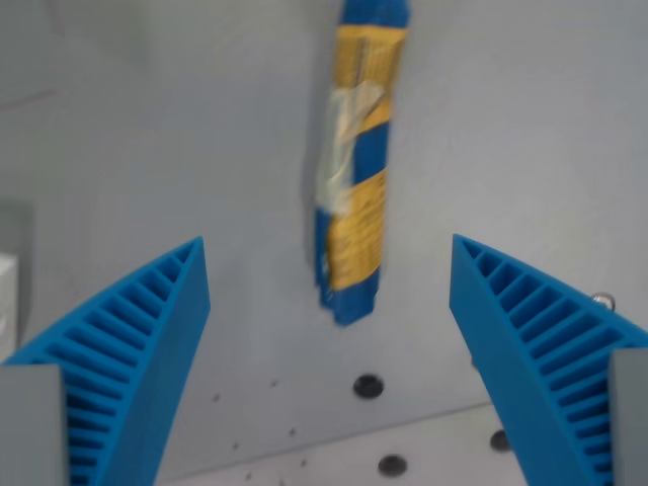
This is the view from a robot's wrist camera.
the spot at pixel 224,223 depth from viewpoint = 32.1 centimeters
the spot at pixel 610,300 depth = 34.4 centimeters
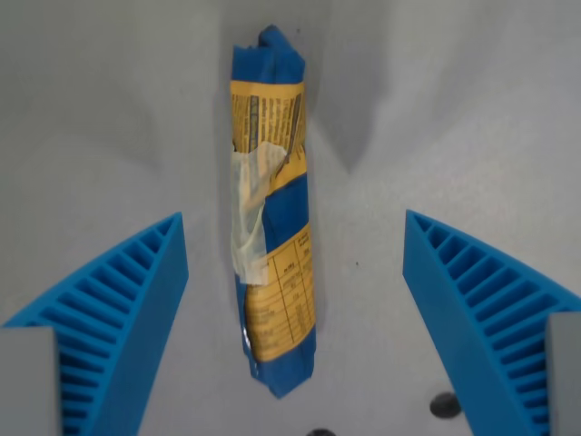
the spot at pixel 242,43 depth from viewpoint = 22.1 centimeters
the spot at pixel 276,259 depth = 22.4 centimeters
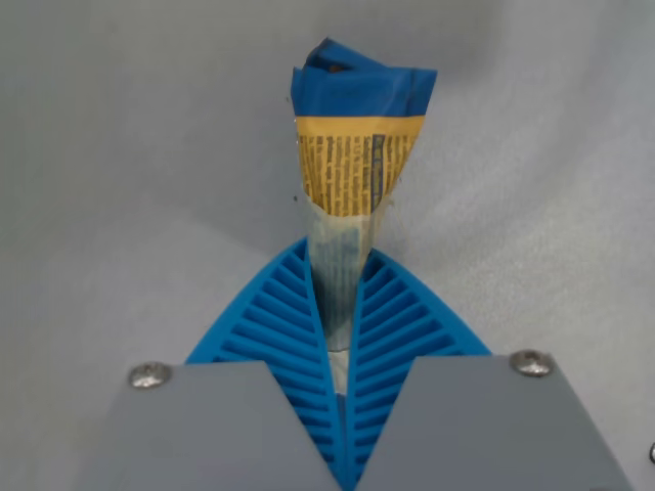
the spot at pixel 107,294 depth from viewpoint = 22.1 centimeters
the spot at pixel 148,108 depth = 19.4 centimeters
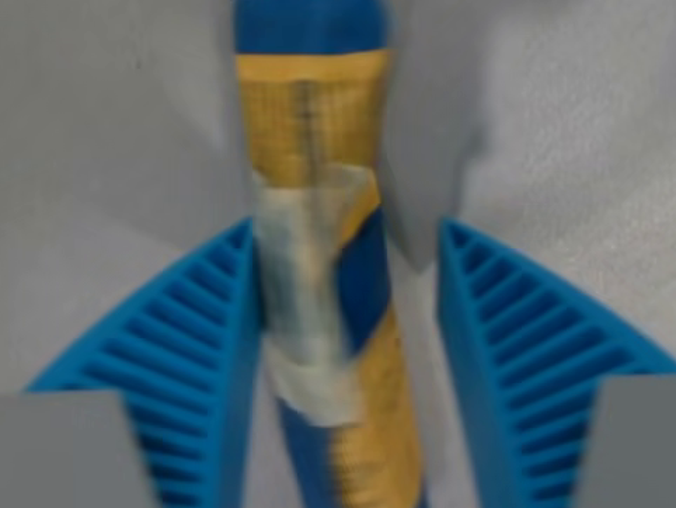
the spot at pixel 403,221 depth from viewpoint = 20.7 centimeters
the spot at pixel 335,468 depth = 19.0 centimeters
